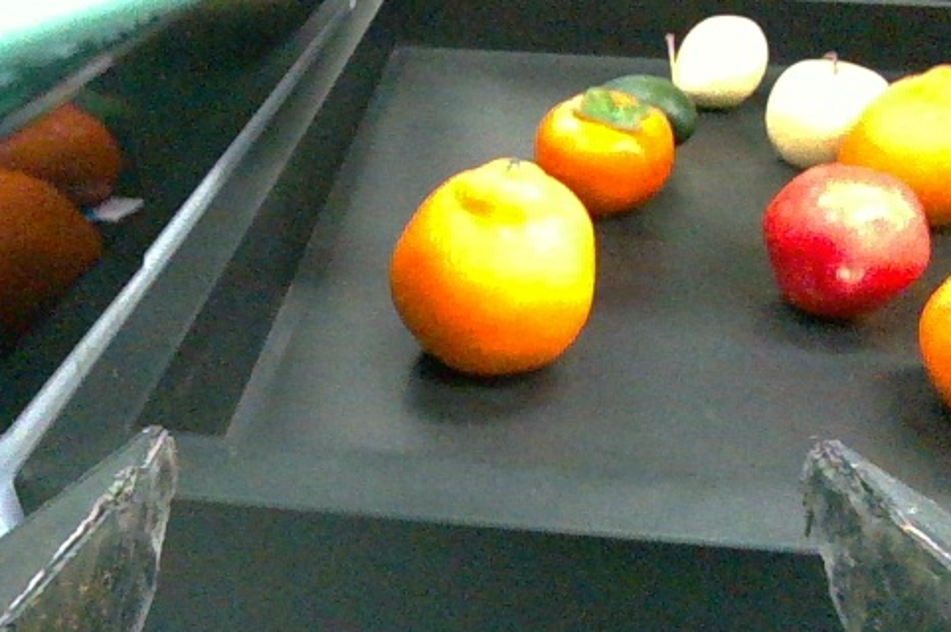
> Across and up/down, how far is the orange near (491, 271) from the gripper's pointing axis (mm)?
20 millimetres right / 79 millimetres down
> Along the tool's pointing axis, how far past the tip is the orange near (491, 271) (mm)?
approximately 197 millimetres
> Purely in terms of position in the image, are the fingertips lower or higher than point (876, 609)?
higher
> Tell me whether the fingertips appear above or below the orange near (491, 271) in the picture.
below
